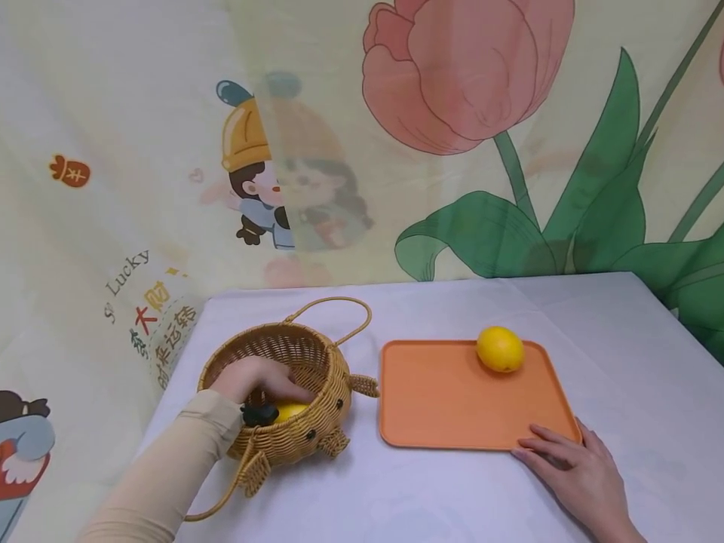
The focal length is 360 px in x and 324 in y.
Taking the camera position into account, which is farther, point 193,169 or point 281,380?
point 193,169

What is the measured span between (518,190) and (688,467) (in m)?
0.539

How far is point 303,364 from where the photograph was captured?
672 millimetres

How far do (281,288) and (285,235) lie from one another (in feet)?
0.644

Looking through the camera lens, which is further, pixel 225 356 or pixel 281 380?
pixel 225 356

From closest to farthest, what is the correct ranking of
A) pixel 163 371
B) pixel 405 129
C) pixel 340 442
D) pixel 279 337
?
pixel 340 442 < pixel 405 129 < pixel 279 337 < pixel 163 371

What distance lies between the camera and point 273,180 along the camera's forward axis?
0.633 meters

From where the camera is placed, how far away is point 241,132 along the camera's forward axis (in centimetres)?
58.1

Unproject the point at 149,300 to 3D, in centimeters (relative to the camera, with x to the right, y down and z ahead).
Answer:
(-45.2, 6.8, 74.8)

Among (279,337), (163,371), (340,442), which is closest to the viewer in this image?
(340,442)

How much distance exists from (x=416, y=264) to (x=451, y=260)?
10.6 centimetres

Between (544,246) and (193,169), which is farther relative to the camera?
(544,246)

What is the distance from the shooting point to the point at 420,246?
751 mm

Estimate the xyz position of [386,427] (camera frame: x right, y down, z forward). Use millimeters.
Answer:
(40, 280, 573)

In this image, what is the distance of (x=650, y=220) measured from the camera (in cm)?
71.9

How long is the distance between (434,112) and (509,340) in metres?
0.437

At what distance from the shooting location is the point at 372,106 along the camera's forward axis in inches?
20.96

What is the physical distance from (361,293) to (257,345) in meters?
0.276

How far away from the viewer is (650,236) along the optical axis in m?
0.738

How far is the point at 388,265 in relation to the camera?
79.8 cm

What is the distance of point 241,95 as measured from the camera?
531mm

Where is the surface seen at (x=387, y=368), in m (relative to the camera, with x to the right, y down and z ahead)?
(0.046, 0.199, 0.656)

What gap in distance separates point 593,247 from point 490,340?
1.204 feet
